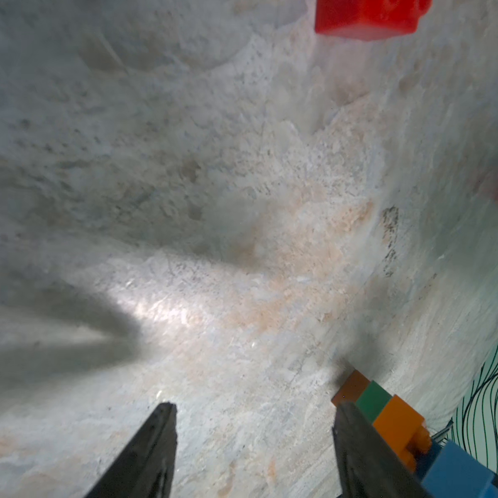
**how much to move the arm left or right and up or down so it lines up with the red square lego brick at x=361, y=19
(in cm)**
3.2 centimeters to the right, 10.9 centimeters up

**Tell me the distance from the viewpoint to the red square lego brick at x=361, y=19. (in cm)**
8.5 centimeters

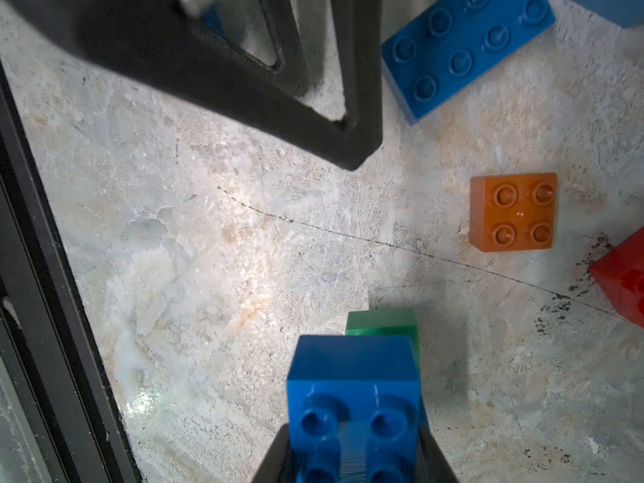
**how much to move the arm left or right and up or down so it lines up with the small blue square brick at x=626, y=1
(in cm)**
11.1 centimeters to the right, 11.8 centimeters up

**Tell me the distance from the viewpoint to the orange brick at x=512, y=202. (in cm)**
13.9 centimeters

